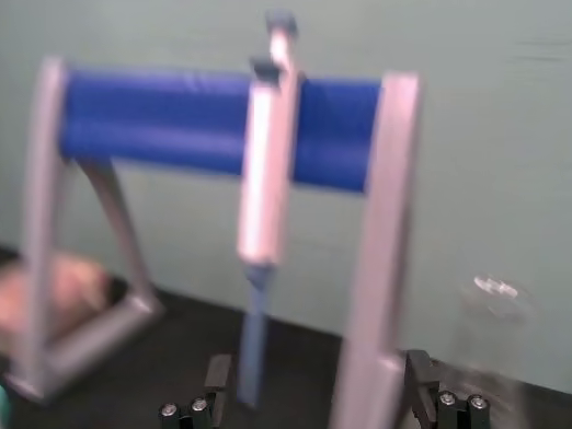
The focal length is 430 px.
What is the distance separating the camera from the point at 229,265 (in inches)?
33.58

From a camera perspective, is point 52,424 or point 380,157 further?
point 52,424

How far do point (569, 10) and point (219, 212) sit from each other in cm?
60.5

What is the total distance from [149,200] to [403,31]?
0.582m

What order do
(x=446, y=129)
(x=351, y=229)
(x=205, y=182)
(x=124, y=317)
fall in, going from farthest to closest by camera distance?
(x=205, y=182) > (x=351, y=229) > (x=446, y=129) > (x=124, y=317)

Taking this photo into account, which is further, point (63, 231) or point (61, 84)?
point (63, 231)

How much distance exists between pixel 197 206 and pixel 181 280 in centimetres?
18.8

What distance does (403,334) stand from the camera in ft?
2.305

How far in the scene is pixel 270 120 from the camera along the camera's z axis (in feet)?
0.817

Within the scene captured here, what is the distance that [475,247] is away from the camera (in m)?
0.609

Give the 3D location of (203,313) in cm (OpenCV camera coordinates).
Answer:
(-9.6, 11.5, 49.9)

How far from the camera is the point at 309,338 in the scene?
45.2 cm

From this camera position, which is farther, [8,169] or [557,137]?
[8,169]

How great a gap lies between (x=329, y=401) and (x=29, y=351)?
25.5cm

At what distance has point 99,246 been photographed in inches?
39.84

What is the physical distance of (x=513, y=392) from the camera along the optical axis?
25.5cm

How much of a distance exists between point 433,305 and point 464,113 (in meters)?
0.294

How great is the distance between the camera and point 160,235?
2.983 feet

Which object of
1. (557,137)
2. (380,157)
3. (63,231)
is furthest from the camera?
(63,231)

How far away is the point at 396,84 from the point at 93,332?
376mm

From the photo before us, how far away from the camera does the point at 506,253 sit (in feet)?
1.942

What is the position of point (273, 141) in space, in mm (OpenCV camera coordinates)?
(-7, -42, 252)

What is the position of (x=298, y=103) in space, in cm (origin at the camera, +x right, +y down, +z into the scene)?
(0.8, -7.0, 27.3)
